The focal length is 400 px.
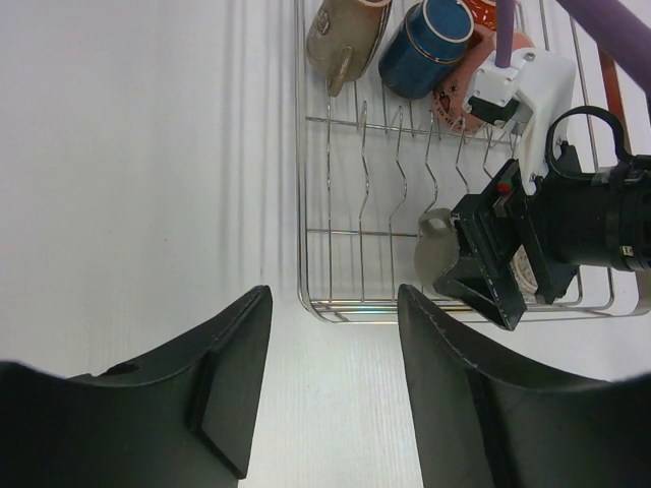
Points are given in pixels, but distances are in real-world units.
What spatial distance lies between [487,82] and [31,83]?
1.196 feet

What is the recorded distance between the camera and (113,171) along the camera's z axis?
0.339m

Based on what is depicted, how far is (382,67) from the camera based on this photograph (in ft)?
1.292

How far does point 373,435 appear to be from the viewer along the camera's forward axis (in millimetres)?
358

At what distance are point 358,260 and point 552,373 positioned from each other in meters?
0.316

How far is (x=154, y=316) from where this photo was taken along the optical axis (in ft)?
1.071

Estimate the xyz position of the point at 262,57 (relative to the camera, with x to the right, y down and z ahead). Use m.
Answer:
(-0.068, -0.188, 0.396)

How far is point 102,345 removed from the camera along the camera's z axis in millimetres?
312

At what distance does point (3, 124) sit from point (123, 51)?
11.8 centimetres

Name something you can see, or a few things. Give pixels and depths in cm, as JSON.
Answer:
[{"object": "dark blue cup", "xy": [425, 46], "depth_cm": 34.2}, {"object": "beige cup", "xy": [341, 29], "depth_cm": 33.2}]

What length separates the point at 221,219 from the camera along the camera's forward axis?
35.6 centimetres

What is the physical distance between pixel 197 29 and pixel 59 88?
136 millimetres

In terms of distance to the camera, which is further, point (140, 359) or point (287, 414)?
point (287, 414)

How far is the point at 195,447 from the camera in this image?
72mm

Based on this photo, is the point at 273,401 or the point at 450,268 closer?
the point at 450,268

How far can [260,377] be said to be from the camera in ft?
0.431

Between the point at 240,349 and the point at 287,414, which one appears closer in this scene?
the point at 240,349

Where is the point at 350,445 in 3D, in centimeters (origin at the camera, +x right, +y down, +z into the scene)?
(1.7, 17.9, 35.1)
